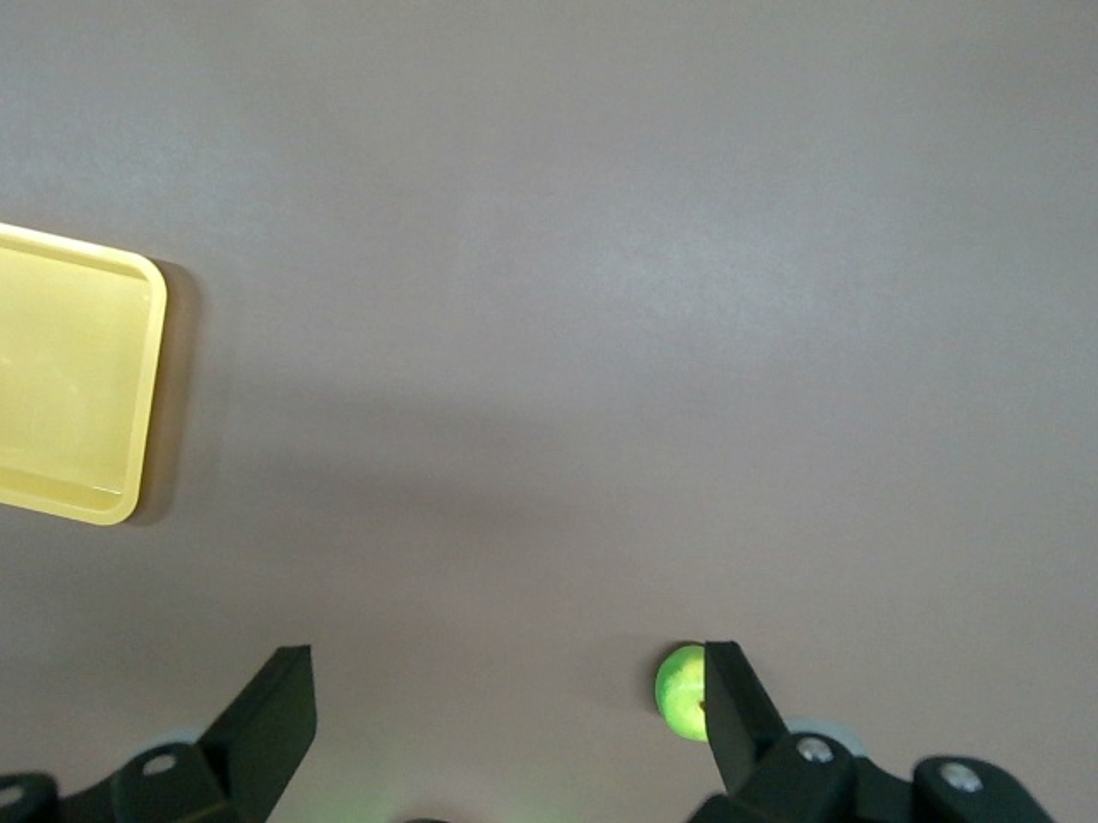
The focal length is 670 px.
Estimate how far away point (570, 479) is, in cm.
63.6
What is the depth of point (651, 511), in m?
0.636
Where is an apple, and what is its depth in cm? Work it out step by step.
Location: (680, 678)
Opposite edges: (679, 647), (681, 736)
Span in the image = √((681 - 679)² + (736 - 647)²) = 89 px
Actual span ≈ 7.8 cm
Depth = focal length × actual span / span in the image = 670 × 7.8 / 89 = 58.7 cm
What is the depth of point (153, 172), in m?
0.620
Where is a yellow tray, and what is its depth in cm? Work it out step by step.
Location: (81, 304)
Opposite edges: (83, 242), (83, 520)
Span in the image = 520 - 242 = 278 px
Actual span ≈ 26.3 cm
Depth = focal length × actual span / span in the image = 670 × 26.3 / 278 = 63.4 cm
